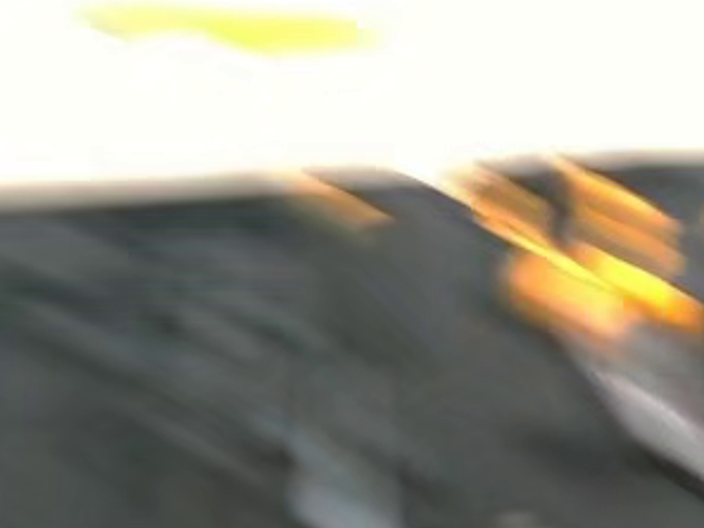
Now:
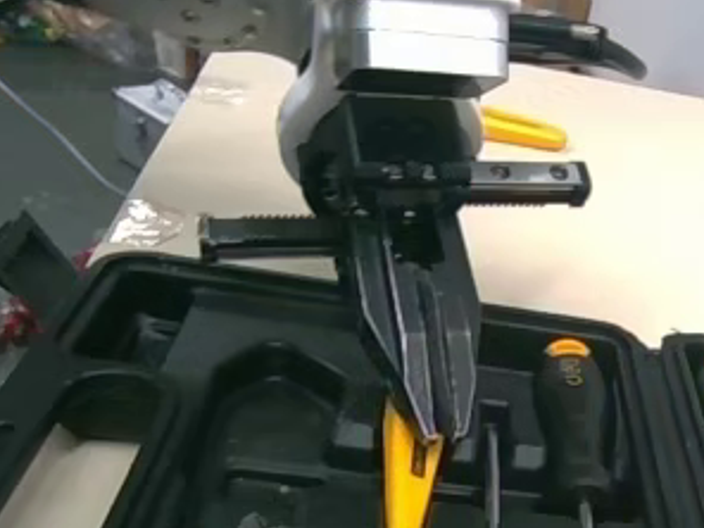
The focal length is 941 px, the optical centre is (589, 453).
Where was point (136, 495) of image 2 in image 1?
out of view
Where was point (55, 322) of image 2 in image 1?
out of view
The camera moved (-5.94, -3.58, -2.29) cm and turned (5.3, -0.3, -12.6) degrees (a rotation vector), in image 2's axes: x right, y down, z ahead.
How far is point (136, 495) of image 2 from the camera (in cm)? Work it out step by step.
Match in image 1: out of view, so can't triangulate
Depth by eye ~ 23.2 cm
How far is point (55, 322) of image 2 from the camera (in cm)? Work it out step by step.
Match in image 1: out of view, so can't triangulate
Depth by eye ~ 27.6 cm
